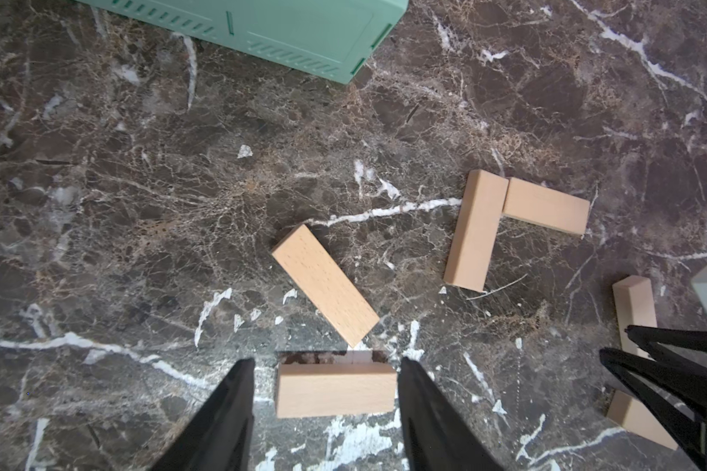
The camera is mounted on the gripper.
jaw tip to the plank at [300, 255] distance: 10.9 cm.
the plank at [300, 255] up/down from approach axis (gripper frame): Down 2.7 cm.
